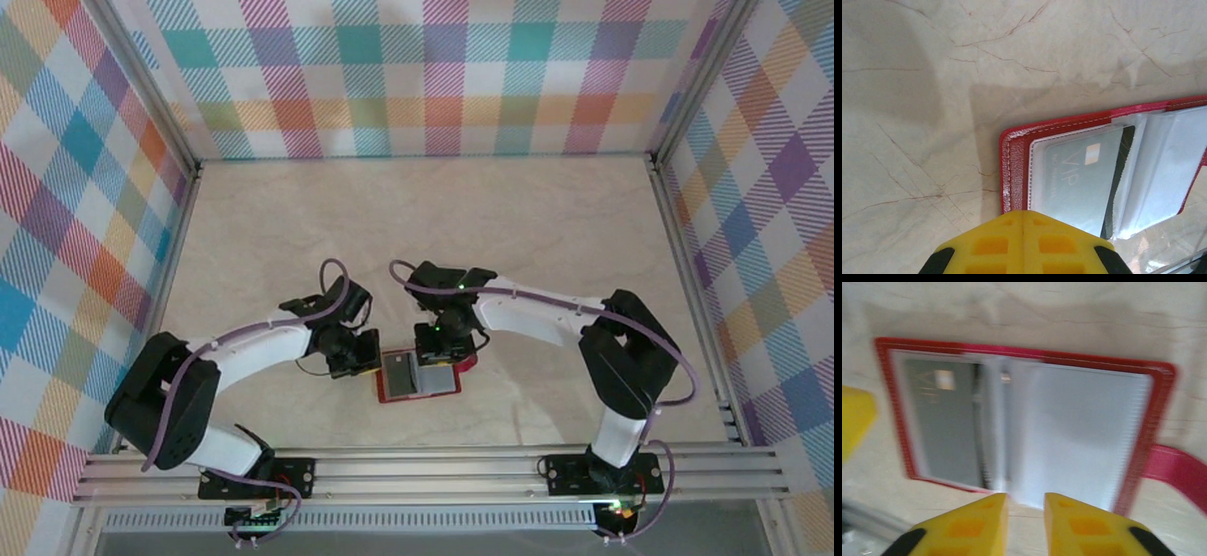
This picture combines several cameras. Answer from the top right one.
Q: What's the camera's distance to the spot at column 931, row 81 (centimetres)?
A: Approximately 7.5 centimetres.
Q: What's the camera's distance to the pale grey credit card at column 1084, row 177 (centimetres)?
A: Approximately 11.7 centimetres.
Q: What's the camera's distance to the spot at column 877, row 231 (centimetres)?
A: Approximately 8.9 centimetres.
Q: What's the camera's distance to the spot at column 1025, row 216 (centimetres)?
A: Approximately 8.3 centimetres.
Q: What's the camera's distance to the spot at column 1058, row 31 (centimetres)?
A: Approximately 8.6 centimetres.
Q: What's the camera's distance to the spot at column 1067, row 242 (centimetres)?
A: Approximately 7.0 centimetres.
